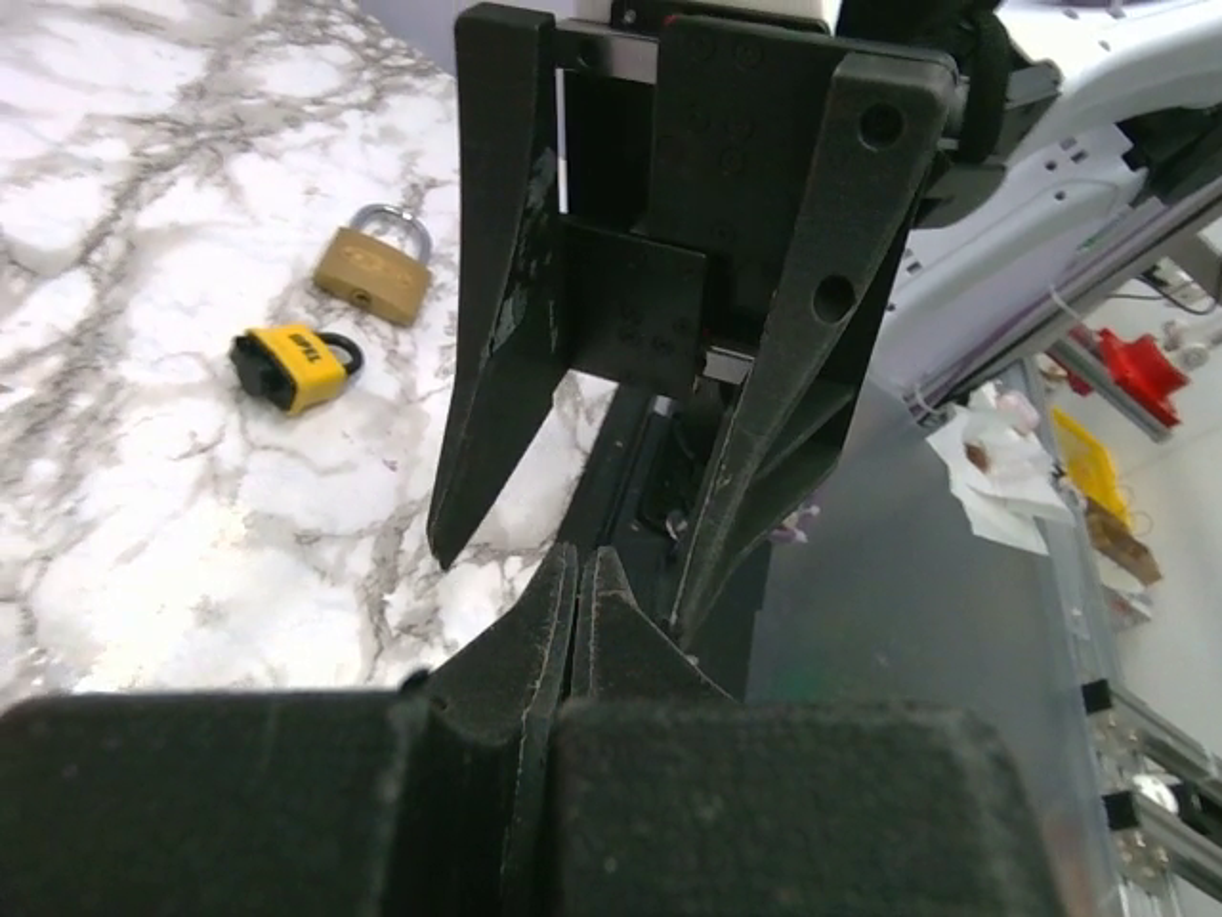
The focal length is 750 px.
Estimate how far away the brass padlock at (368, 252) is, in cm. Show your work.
Physical size ≈ 6.5 cm
Edges: (335, 236), (429, 283)
Size in the image = √((429 - 335)² + (283 - 236)²) = 105 px
Distance from the camera = focal length · physical size / size in the image = 750 · 6.5 / 105 = 46.4 cm
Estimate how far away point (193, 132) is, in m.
0.485
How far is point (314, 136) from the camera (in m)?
0.545
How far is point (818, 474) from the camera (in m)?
0.199
